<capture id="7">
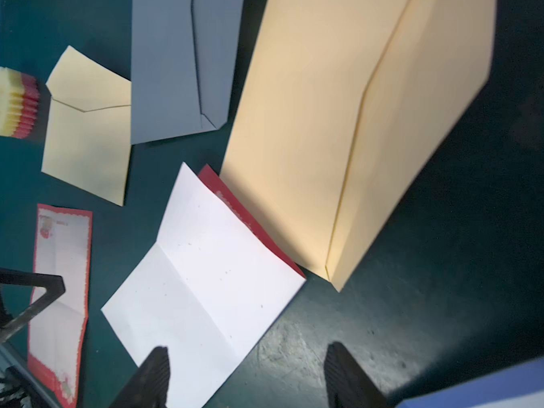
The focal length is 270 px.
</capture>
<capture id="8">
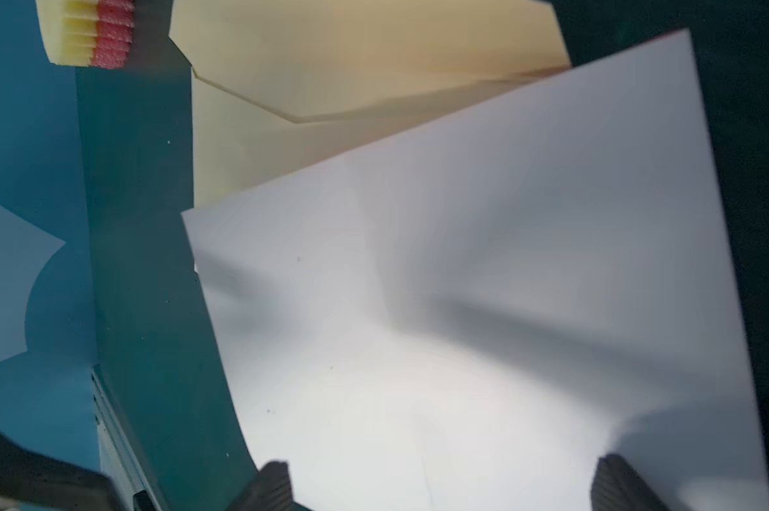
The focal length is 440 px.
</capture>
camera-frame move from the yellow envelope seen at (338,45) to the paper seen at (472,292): 39 millimetres right, 69 millimetres down and 20 millimetres back
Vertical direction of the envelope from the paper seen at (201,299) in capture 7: up
